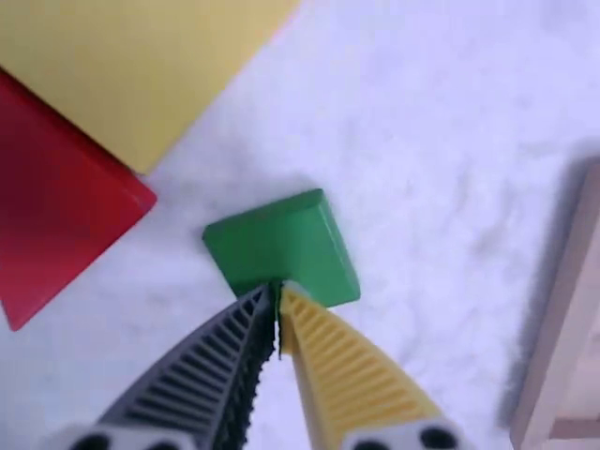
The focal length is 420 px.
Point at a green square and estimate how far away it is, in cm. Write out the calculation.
Position in the image: (282, 247)
Edges: (227, 280), (343, 241)
Size in the image = √((343 - 227)² + (280 - 241)²) = 122 px
Physical size ≈ 3.6 cm
Distance = focal length × physical size / size in the image = 420 × 3.6 / 122 = 12.4 cm
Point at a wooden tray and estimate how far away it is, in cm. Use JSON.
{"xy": [562, 310], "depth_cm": 12.8}
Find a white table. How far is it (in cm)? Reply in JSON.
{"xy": [422, 121], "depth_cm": 10.8}
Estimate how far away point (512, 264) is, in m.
0.130
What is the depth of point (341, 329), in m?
0.105
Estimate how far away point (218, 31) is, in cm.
9.0
